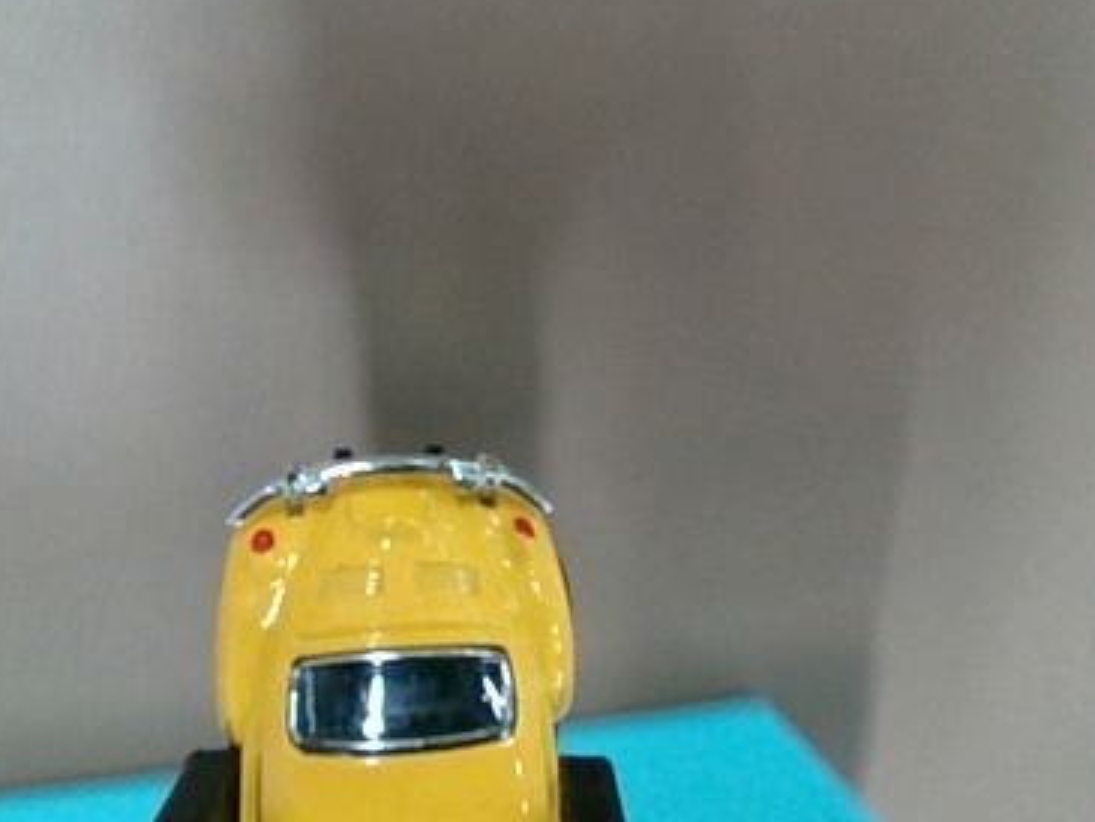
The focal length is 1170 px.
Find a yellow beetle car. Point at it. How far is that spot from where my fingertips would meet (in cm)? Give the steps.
Where the fingertips would meet: pixel (398, 818), depth ≈ 16.4 cm
Yellow beetle car: pixel (391, 643), depth ≈ 13.6 cm
Forward = object depth − fingertip depth = 13.6 − 16.4 = -2.8 cm
Right of the fingertips ≈ 0.1 cm
Down from the fingertips ≈ -3.1 cm
Total distance = √(forward² + right² + down²) = √((-2.8)² + 0.1² + (-3.1)²) = 4.2 cm
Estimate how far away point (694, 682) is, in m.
0.38
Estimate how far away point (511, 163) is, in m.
0.31
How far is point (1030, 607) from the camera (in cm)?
39.6
